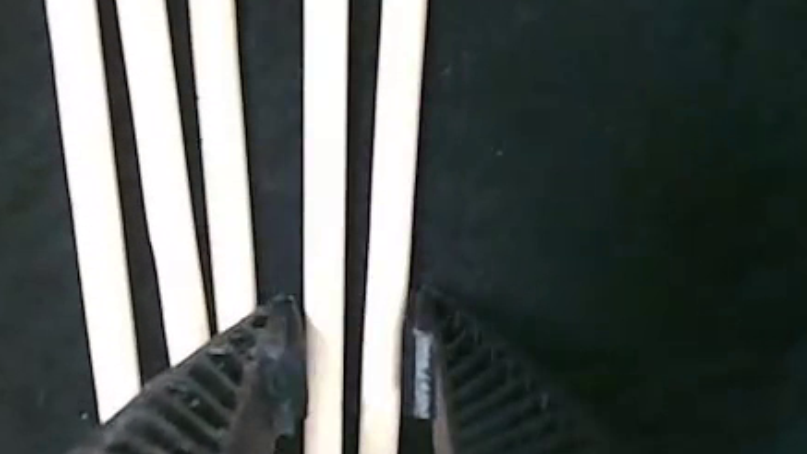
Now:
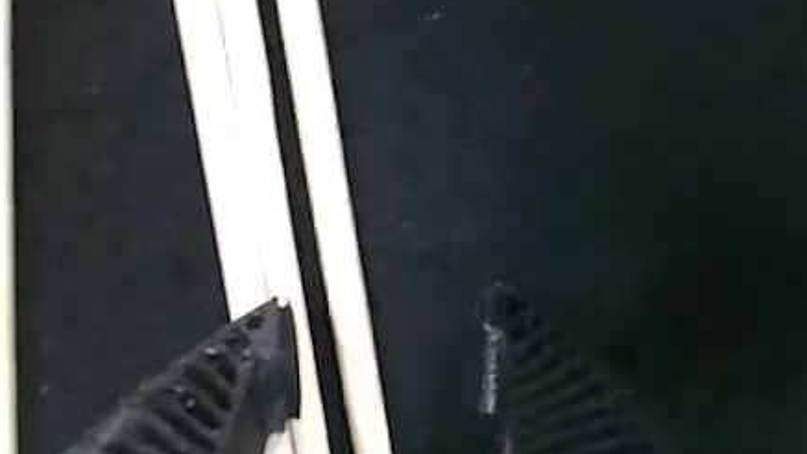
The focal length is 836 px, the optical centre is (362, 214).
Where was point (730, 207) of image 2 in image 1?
[621, 375]
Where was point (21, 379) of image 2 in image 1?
out of view
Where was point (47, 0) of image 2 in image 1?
out of view
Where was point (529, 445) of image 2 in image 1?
on the gripper
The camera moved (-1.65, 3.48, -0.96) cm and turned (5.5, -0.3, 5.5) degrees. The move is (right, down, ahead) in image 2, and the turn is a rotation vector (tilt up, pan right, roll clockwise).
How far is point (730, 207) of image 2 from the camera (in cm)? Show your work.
Same point in image 1: (621, 375)
Lens distortion: small
Corrected for the turn = (621, 375) rotated by (-5.5, 0.3, -5.5) degrees = (650, 434)
Shift in y = 434 − 207 = 227 px
Pixels from centre = 434 − 214 = 220 px
Depth = (focal length × move down − pixels from centre × move ahead) / shift = (836 × 3.48 − 220 × (-0.96)) / 227 = (2909.28 − (-211.2)) / 227 = 3120.48 / 227 = 13.7 cm
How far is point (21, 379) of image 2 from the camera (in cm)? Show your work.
Same point in image 1: out of view, so can't triangulate
Depth by eye ≈ 12.3 cm
